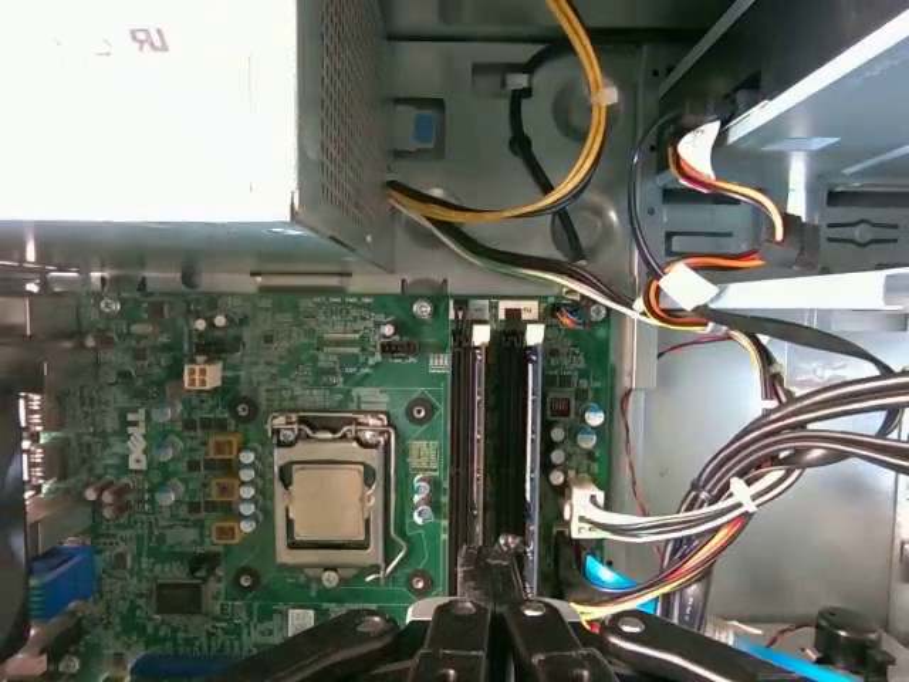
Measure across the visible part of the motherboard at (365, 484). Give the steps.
Actual size ≈ 24.0 cm
Edges: (41, 487), (604, 483)
Apparent size = √((604 - 41)² + (487 - 483)²) = 563 px
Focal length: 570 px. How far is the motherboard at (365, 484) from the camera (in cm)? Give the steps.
Depth = focal length × actual size / apparent size = 570 × 24.0 / 563 = 24.3 cm
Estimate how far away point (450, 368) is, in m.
0.238
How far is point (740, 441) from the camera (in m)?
0.191
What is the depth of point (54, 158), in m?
0.094
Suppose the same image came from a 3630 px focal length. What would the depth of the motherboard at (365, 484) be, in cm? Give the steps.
Depth = focal length × actual size / apparent size = 3630 × 24.0 / 563 = 154.7 cm
